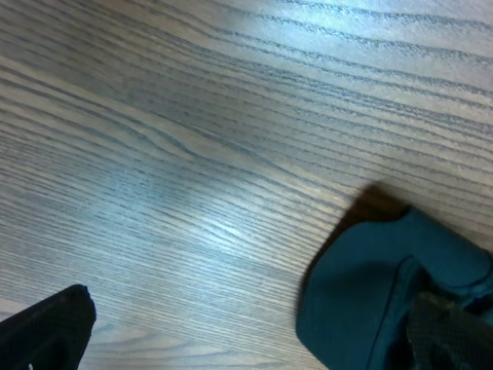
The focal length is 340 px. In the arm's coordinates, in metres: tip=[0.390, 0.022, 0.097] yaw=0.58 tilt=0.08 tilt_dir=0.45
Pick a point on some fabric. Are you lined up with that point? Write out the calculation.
Fabric: pixel (391, 260)
Spot straight below the gripper: (237, 162)
Gap right in the picture ≈ 0.102 m
Gap up in the picture ≈ -0.070 m
Picture right, in the arm's axes = (cos(yaw), sin(yaw)) = (cos(0.58), sin(0.58)) = (0.836, 0.548)
Picture up, in the arm's axes = (-sin(yaw), cos(yaw)) = (-0.548, 0.836)
Move = gap right × picture right + gap up × picture up = 0.102 × (0.836, 0.548) + (-0.070) × (-0.548, 0.836) = (0.124, -0.003) m
New position = tip + move = (0.390, 0.022) + (0.124, -0.003) = (0.514, 0.019) m
Distance to move = √(0.124² + (-0.003)²) = 0.124 m
Lined up (within 0.02 m)? 0.124 ≥ 0.02, so no
